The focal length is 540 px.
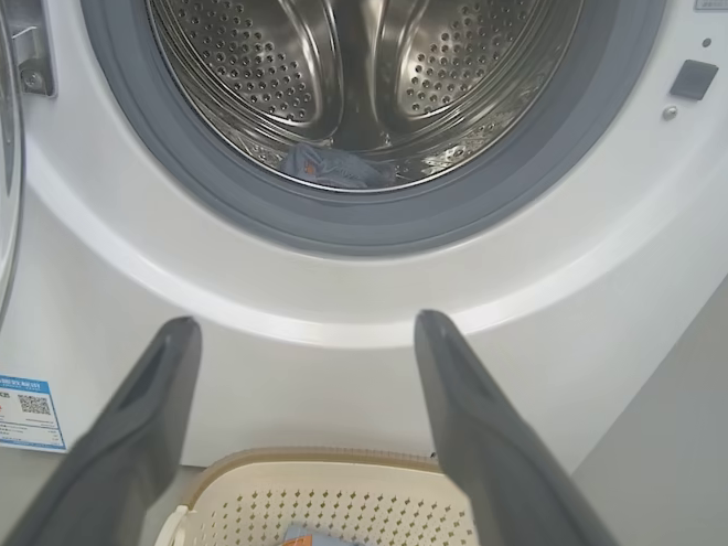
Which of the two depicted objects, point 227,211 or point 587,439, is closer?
point 227,211

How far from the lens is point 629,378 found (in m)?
0.474

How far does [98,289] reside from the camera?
381 millimetres

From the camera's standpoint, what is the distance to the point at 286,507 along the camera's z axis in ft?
1.530

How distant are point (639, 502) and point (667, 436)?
0.130 meters

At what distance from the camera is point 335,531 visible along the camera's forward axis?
19.39 inches

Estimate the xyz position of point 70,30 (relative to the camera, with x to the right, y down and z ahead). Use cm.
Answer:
(-16.5, -13.6, 28.3)

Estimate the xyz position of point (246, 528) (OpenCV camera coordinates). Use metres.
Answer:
(-0.099, 0.213, 0.462)

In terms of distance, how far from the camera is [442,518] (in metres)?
0.489

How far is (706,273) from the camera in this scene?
15.98 inches

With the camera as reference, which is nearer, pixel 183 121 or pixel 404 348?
pixel 183 121

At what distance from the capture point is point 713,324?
95.7cm

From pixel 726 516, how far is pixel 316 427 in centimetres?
49.8

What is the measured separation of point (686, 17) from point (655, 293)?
0.196 metres

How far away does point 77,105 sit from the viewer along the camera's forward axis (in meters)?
0.311

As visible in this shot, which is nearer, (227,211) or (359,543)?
(227,211)

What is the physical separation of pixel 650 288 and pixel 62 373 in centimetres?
45.9

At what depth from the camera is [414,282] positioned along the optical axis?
419mm

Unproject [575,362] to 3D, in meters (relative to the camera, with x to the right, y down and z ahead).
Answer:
(0.168, 0.071, 0.458)

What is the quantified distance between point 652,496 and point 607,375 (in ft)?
0.910

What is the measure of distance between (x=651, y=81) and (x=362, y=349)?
0.268 m
